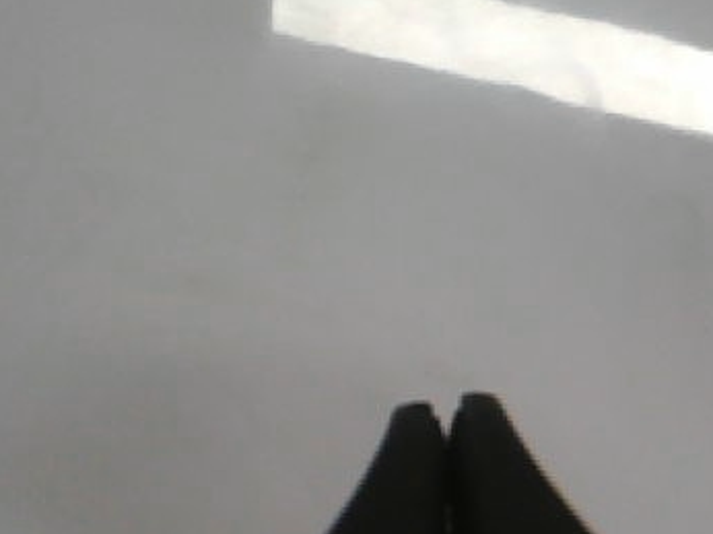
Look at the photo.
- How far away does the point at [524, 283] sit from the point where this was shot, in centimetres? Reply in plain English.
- The distance from the camera to the point at [524, 283] is 20.4 cm.
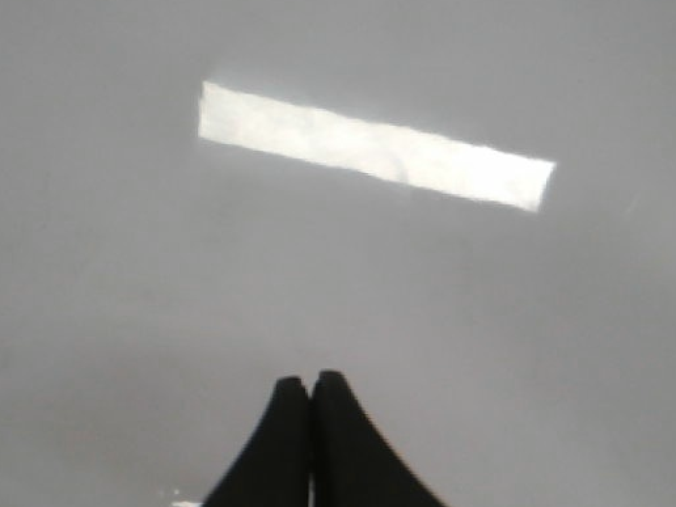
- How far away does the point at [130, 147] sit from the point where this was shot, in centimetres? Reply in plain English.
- The distance from the camera to the point at [130, 147] is 20.8 cm.
